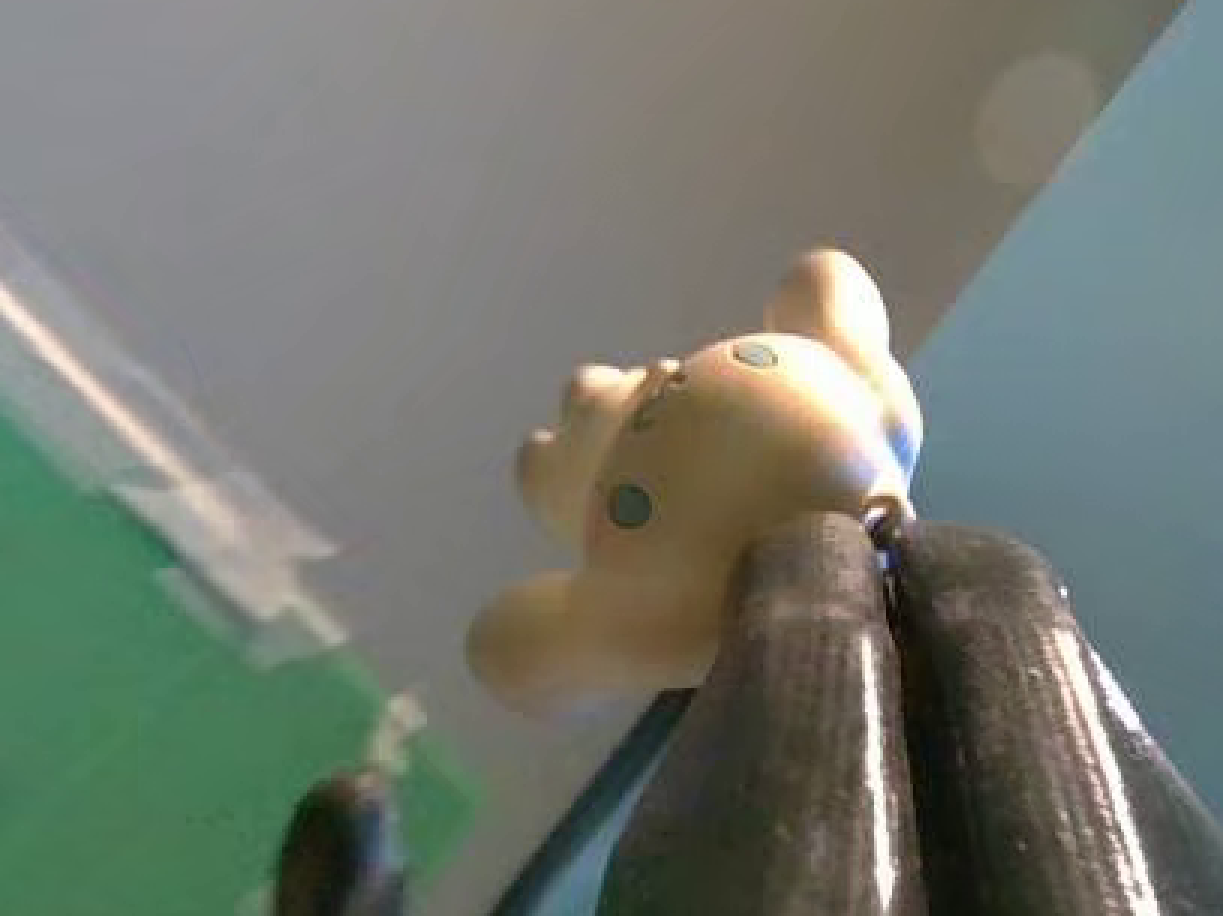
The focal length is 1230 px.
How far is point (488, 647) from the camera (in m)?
0.136
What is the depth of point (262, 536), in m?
0.547
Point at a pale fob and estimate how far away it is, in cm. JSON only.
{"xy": [674, 464], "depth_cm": 11.9}
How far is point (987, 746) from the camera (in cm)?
6.6
